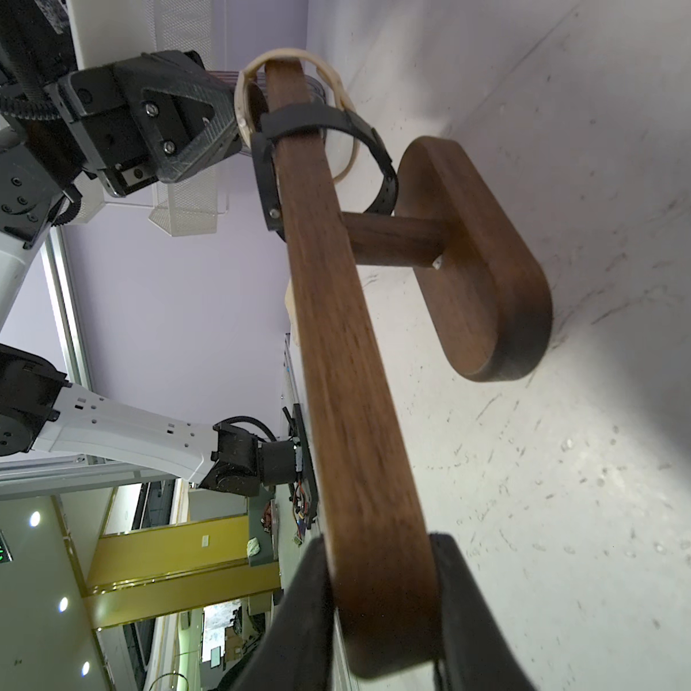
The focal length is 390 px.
### Looking through the gripper camera, what's the vertical distance between the gripper's aim line and the wooden stand @ <487, 293>? Round it. Spell it out.
Up: four centimetres

### How far forward must the end effector still travel before its fingertips draw level with the wooden stand @ <487, 293>? Round it. Spell it out.
Seven centimetres

### How far left or right of the fingertips is the wooden stand @ <487, 293>? Round it. Spell it out.
Right: four centimetres

